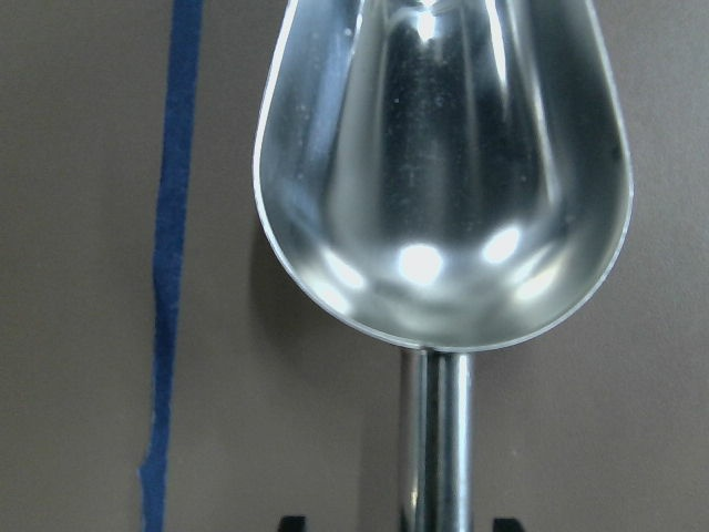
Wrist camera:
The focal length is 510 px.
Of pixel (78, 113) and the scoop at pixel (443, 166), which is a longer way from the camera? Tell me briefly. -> Looks like pixel (78, 113).
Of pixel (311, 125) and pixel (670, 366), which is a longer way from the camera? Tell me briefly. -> Looks like pixel (670, 366).
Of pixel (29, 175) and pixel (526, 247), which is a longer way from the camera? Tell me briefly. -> Looks like pixel (29, 175).
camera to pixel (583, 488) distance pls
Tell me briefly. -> Somewhere near 17.7cm.
